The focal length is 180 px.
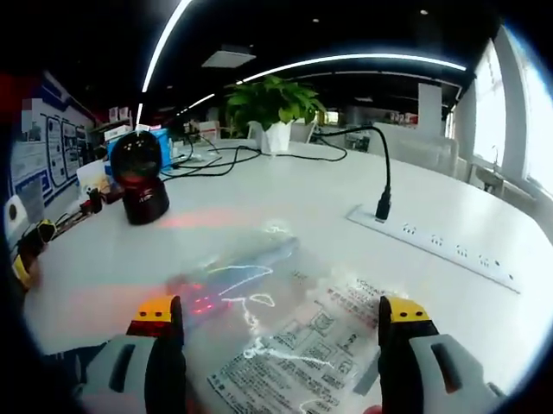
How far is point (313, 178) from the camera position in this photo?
1.216 ft

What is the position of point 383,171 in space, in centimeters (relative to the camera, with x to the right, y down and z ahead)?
(26.6, -11.7, 45.2)

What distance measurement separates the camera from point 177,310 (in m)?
0.082

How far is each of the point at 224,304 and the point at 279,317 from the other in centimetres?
4.1

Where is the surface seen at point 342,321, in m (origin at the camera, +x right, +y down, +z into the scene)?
(0.035, 0.069, 0.099)

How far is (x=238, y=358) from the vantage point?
7.8cm

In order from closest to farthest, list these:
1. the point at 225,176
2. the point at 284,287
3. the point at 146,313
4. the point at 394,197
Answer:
the point at 146,313 < the point at 284,287 < the point at 394,197 < the point at 225,176

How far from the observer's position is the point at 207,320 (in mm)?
100

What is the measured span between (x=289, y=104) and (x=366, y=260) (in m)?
0.551

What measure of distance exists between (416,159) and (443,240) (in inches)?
25.49

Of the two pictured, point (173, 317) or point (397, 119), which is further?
point (397, 119)

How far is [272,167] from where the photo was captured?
45.7 centimetres

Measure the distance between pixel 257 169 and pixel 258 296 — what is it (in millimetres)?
368

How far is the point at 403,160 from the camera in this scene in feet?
2.212

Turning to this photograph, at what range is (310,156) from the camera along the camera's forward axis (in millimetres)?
593

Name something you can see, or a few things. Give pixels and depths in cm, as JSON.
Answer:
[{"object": "sheet goods", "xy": [302, 336], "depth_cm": 9.1}, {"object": "white table", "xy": [441, 197], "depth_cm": 29.9}, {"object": "black scanner", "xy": [142, 178], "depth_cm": 19.5}, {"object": "potted plant", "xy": [275, 107], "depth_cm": 53.6}, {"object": "power strip", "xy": [432, 241], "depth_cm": 17.1}]

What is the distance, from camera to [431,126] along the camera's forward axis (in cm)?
317.8

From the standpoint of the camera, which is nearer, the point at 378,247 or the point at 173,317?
the point at 173,317
